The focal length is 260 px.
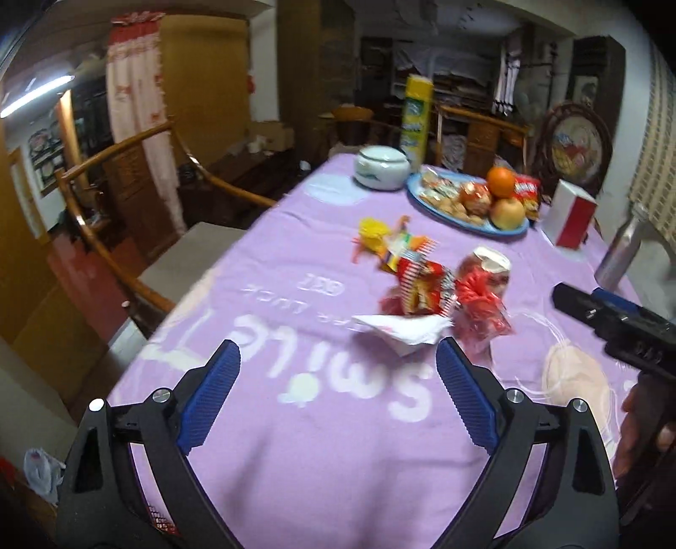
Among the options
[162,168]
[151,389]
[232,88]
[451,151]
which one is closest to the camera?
[151,389]

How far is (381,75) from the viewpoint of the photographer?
3.837 m

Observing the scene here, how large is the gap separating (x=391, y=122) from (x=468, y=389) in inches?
151.11

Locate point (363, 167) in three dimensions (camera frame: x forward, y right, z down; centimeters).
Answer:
(56.8, 5.9, -23.8)

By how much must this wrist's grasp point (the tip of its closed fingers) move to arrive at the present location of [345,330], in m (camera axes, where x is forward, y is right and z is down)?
(0.169, 0.009, 0.036)

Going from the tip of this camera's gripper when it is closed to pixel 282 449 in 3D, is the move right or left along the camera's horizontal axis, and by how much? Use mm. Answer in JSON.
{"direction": "left", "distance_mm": 51}

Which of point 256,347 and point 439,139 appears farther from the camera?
point 439,139

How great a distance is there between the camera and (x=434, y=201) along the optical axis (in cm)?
51.3

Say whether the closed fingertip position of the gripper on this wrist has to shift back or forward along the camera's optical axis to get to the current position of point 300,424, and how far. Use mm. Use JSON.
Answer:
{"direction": "forward", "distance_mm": 83}

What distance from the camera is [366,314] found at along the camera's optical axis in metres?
0.318

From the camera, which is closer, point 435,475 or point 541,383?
point 435,475

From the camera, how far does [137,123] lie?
1002mm

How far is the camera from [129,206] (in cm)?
67.5

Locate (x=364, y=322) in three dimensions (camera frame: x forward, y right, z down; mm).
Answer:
(259, 26, 52)

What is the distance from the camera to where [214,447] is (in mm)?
184

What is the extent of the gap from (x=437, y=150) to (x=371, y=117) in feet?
3.186

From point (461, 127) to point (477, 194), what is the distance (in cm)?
422.7

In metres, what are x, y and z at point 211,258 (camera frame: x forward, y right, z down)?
(0.800, -0.426, -0.040)

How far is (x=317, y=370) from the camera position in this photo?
0.258m

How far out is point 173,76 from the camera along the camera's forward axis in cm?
111.0

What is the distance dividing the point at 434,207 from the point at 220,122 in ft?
6.752

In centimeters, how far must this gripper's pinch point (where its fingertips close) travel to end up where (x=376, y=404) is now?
14.5

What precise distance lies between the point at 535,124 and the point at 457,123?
2344mm

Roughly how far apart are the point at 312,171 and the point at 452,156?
156.5cm

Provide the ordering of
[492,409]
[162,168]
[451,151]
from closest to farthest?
[492,409] < [162,168] < [451,151]

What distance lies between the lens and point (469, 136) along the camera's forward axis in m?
1.169

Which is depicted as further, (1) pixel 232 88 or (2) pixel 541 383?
(1) pixel 232 88
